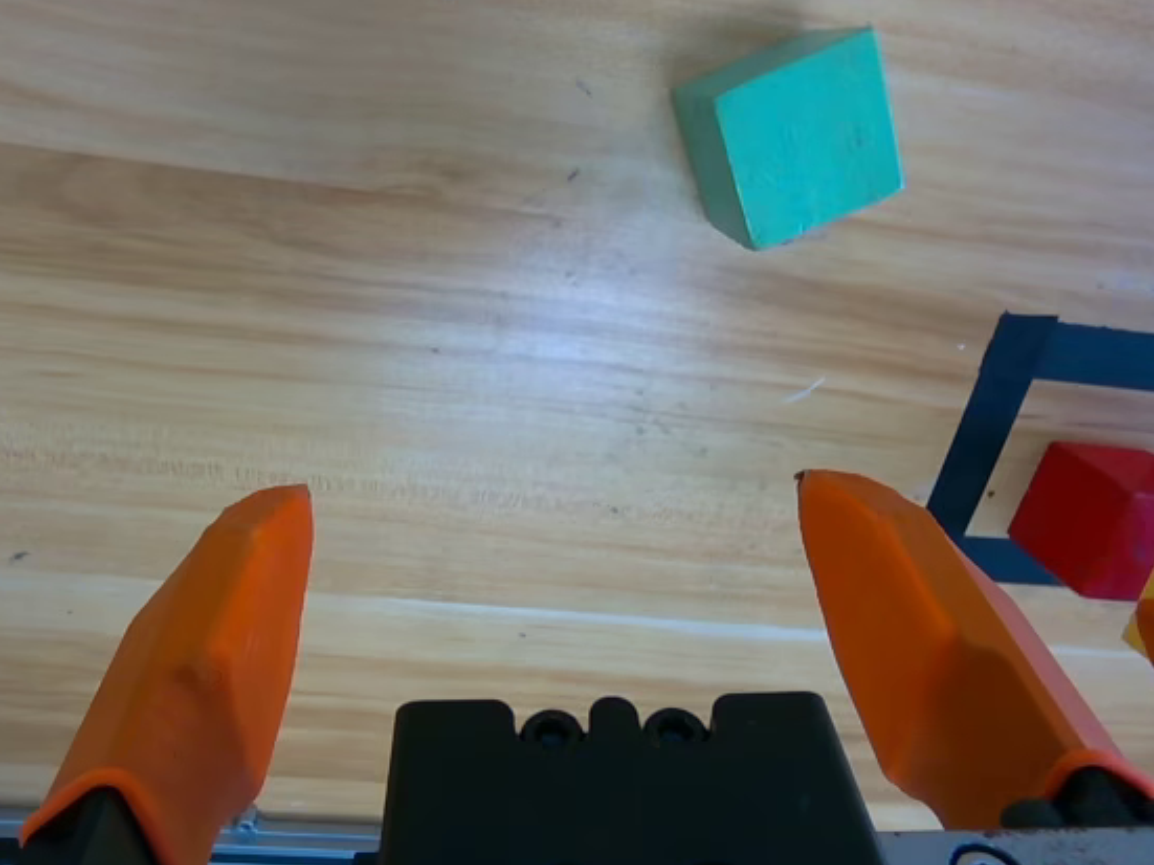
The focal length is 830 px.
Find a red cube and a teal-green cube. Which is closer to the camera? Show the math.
Red cube: at (1096, 520), depth ≈ 26.8 cm
Teal-green cube: at (792, 135), depth ≈ 19.8 cm
Comparison: 19.8 < 26.8
Closer to the camera: teal-green cube
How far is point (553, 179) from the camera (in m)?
0.237
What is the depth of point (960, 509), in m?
0.299
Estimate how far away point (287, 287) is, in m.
0.245
